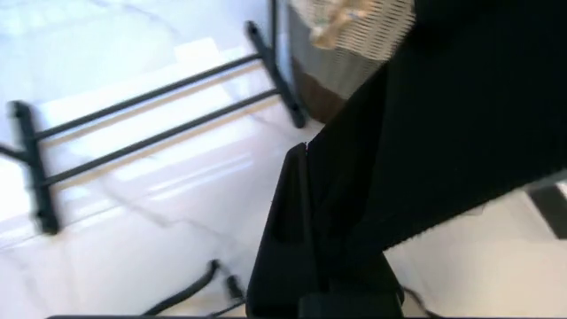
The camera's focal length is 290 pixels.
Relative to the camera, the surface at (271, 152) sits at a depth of 35.2 in.
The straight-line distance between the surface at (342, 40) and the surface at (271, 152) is 16.2 in.
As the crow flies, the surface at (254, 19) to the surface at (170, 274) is 35.3 in.
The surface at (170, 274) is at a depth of 30.4 in.
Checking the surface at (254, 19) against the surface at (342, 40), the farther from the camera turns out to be the surface at (254, 19).
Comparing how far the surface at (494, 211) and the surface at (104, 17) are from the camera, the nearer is the surface at (494, 211).
